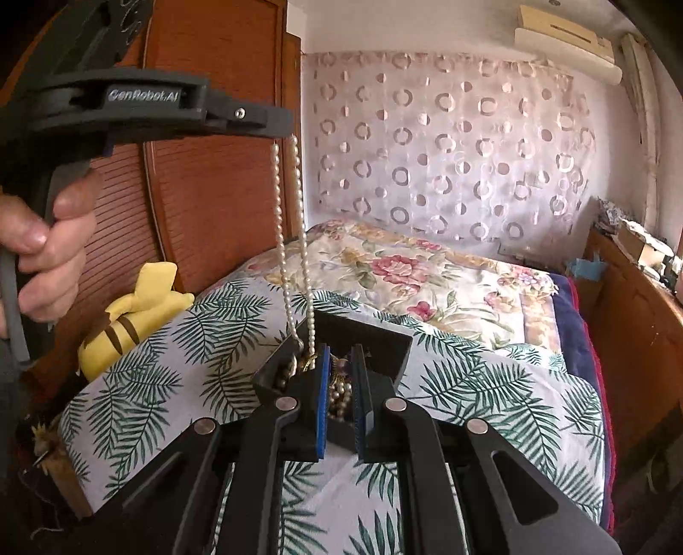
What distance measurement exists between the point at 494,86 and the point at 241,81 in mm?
1623

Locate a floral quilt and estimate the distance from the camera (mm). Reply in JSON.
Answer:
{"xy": [410, 273], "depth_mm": 1086}

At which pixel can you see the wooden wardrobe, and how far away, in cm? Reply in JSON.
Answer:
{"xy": [205, 192], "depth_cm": 88.6}

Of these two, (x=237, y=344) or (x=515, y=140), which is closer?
(x=237, y=344)

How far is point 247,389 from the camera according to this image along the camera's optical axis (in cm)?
28.5

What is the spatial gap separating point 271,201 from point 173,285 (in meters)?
0.653

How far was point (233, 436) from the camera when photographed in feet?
0.224

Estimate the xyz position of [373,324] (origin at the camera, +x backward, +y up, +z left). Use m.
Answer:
(-0.385, -0.054, -0.049)

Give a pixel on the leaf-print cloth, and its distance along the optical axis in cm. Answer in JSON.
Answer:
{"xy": [491, 384], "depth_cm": 27.3}

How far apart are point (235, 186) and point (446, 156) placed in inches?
57.67

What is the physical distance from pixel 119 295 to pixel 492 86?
2368 mm

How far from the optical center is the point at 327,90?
68.11 inches

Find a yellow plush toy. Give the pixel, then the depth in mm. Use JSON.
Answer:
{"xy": [137, 308], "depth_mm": 525}

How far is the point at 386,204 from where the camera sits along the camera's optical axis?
2038 millimetres

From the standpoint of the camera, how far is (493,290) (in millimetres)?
975

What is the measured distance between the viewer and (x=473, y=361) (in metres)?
0.309

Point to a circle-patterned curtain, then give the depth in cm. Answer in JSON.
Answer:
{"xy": [448, 141], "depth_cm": 156.5}

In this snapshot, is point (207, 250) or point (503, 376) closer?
point (503, 376)

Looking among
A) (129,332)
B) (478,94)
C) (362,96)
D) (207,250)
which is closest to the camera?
(129,332)

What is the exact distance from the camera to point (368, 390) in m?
0.086

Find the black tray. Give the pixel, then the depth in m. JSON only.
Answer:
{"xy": [384, 342], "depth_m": 0.290}

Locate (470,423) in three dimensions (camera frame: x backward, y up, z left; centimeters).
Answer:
(-6.6, -4.2, -4.0)

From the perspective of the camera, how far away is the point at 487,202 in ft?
5.399
